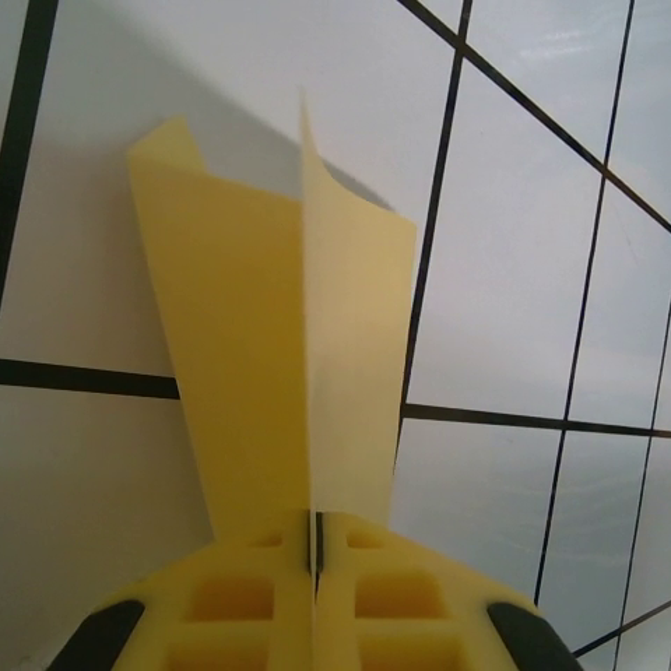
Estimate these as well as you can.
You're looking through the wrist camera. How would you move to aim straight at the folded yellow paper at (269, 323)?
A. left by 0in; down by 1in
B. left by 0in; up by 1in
B
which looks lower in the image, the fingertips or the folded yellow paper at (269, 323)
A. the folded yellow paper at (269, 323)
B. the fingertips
B
